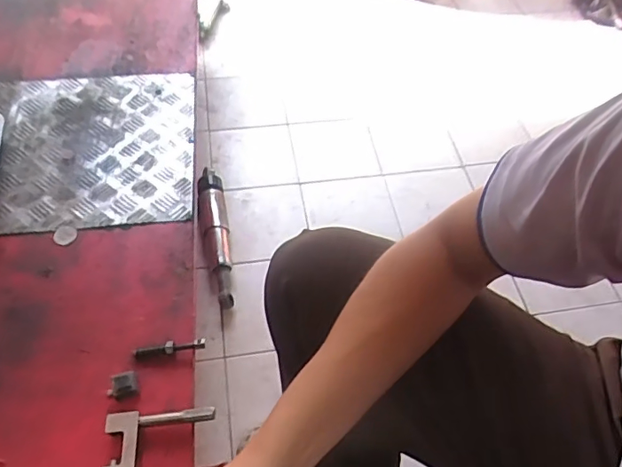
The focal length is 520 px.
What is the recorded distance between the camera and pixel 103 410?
28.11 inches

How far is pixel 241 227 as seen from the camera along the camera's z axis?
3.623ft

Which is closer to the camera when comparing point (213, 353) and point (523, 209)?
point (523, 209)

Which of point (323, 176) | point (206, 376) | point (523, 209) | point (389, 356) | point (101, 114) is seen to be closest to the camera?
point (523, 209)

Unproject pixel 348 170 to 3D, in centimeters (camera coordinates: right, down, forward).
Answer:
(10.9, -18.3, 153.1)

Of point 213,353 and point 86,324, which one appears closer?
point 86,324

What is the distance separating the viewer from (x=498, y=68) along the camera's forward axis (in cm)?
150.7

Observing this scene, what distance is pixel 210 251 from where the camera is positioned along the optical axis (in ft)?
3.454

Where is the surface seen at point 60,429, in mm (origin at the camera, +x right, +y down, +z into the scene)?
(-336, 263, 702)

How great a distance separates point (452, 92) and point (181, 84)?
0.820 metres

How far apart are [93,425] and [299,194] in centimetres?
62.4

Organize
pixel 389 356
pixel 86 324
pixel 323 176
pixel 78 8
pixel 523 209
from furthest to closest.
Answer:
1. pixel 323 176
2. pixel 78 8
3. pixel 86 324
4. pixel 389 356
5. pixel 523 209

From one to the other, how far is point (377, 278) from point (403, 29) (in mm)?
1009

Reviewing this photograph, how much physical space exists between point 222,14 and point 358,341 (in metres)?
1.291

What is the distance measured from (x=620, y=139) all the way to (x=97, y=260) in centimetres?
76.5

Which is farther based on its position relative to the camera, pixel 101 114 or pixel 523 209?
pixel 101 114

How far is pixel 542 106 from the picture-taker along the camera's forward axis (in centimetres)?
162.9

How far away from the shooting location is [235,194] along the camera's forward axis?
1162mm

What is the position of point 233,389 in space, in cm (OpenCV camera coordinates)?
(-13.4, 27.1, 91.0)

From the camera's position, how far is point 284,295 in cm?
52.3

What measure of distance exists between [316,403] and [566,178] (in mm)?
227

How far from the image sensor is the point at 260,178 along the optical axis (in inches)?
46.68

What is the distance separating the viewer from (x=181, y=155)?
987 millimetres
